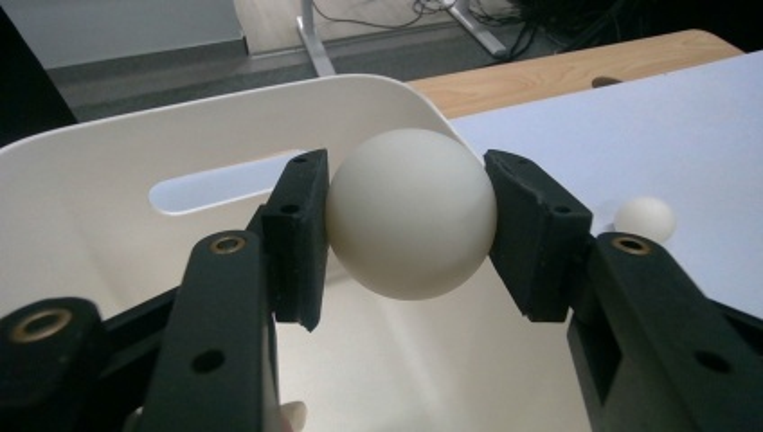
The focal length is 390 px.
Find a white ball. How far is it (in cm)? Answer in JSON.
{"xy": [411, 213], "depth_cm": 9.7}
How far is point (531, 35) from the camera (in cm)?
188.8
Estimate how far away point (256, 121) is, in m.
0.179
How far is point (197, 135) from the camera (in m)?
0.172
